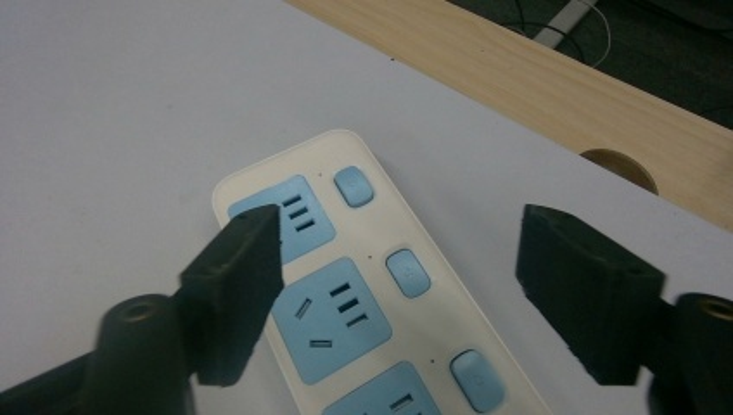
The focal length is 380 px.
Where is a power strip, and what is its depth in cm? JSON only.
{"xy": [386, 341], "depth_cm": 12.8}
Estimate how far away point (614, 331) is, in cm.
6.9
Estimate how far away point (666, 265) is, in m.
0.171
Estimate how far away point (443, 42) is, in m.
0.278
